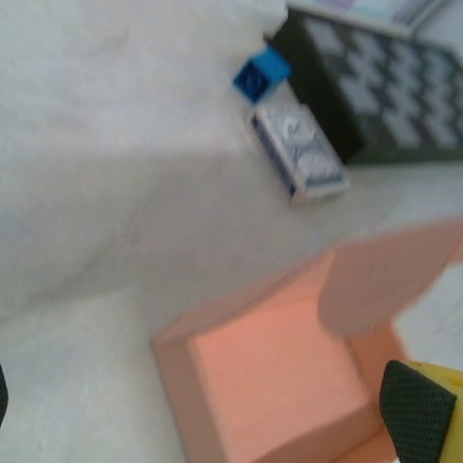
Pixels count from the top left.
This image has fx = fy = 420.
**Question:** Counting everything to the gripper's right as seen by the camera, is the small blue cube @ (265, 72) one of the things counted?
**Answer:** Yes

**Question:** For 'the gripper does not have the blue-white card pack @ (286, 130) on its ___ side' to be inaccurate in the camera view, which word goes in the blank, right or left?
**Answer:** Right

**Question:** Suppose a hand presses on the camera-view right side of the blue-white card pack and shoves it sideways; will the blue-white card pack go away from the gripper or toward the gripper?
**Answer:** Toward the gripper

**Question:** Splitting the photo into two halves along a vertical line through the gripper, is the small blue cube @ (265, 72) missing from the right or left part?
**Answer:** Left

